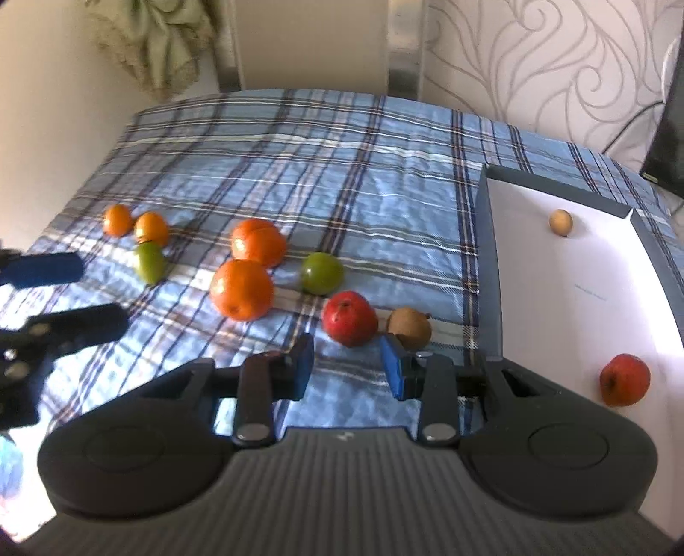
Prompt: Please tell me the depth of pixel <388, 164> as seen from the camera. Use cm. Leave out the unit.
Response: 32.0

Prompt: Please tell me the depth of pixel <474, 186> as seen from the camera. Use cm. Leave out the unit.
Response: 29.4

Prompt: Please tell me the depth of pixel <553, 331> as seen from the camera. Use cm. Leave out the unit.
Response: 17.5

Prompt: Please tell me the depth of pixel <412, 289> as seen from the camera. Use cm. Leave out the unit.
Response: 20.8

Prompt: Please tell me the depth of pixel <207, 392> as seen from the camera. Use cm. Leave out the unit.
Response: 6.9

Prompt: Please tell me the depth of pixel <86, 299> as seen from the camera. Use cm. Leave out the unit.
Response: 19.9

